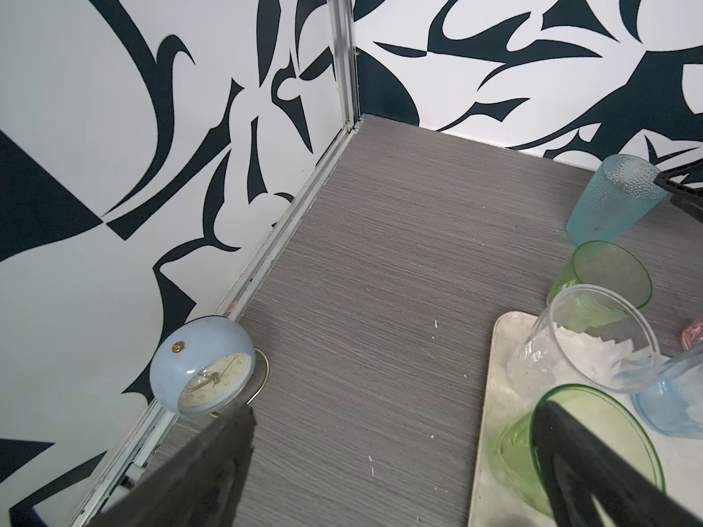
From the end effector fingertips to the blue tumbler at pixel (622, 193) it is 40 centimeters.
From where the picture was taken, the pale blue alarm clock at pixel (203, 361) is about 27 centimeters away.
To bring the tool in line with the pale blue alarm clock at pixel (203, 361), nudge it left.
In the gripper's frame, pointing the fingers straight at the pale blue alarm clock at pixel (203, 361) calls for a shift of 17 centimeters to the left and 11 centimeters down.
